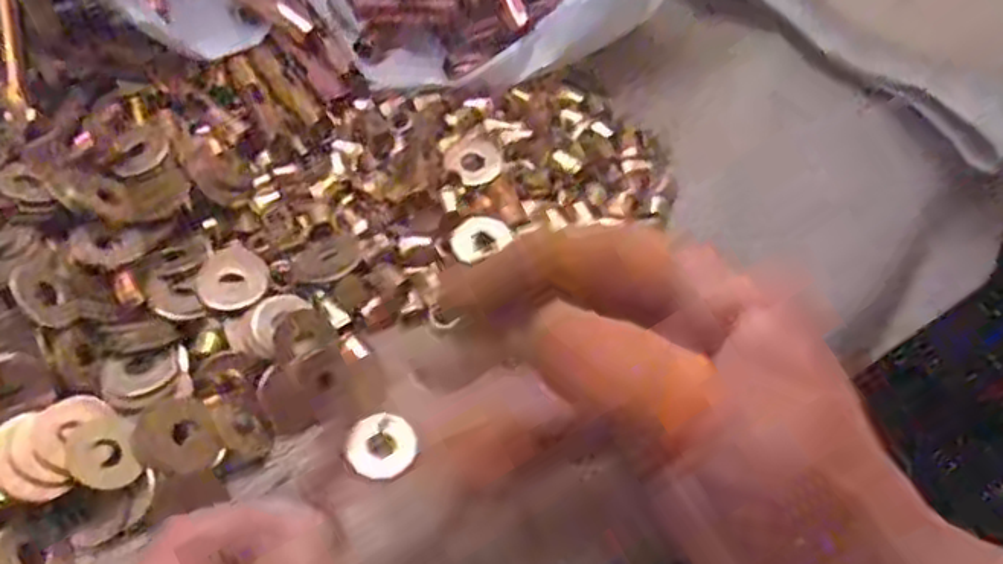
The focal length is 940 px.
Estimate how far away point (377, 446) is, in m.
0.282
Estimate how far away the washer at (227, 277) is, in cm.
29.6
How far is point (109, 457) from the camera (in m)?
0.255
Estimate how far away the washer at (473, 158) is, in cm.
33.9
